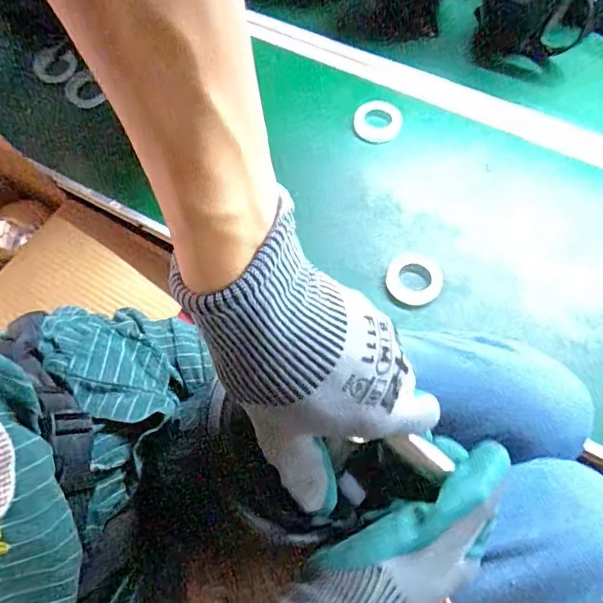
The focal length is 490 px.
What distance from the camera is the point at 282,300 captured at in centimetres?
20.3

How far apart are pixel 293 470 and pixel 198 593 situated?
170mm

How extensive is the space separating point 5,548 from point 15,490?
27 millimetres

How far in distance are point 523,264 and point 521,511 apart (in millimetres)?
331

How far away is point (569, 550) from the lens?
0.998 ft

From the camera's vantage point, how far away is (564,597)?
0.987 feet

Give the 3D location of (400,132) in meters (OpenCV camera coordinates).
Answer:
(0.128, -0.220, 0.632)

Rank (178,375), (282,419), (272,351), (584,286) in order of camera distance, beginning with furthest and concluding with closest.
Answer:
1. (584,286)
2. (178,375)
3. (282,419)
4. (272,351)

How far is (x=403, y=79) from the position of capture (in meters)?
0.70

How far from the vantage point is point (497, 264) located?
56.5 cm

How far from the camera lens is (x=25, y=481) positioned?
23.7cm

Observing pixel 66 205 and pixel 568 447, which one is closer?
pixel 568 447

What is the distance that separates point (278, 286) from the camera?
19.9 centimetres

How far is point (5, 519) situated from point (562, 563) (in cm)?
31.4

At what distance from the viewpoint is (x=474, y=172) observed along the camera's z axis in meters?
0.61

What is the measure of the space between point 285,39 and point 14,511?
0.70 meters

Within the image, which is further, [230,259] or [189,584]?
[189,584]

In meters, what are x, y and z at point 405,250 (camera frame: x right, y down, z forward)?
(0.120, -0.059, 0.560)

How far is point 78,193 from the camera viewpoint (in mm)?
629

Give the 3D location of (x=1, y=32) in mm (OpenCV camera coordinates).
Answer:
(-449, -401, 726)

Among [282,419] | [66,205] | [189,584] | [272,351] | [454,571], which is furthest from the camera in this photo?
[66,205]

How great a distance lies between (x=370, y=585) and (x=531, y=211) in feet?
1.66

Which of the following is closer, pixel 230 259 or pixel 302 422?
pixel 230 259
